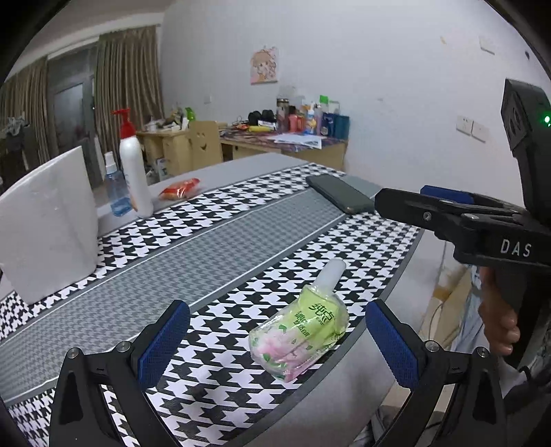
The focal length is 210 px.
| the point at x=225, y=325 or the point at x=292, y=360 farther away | the point at x=225, y=325 |
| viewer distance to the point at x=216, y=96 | 1.707 m |
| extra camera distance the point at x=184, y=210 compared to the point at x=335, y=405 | 0.227 m |
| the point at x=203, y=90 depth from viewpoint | 1.813 m |
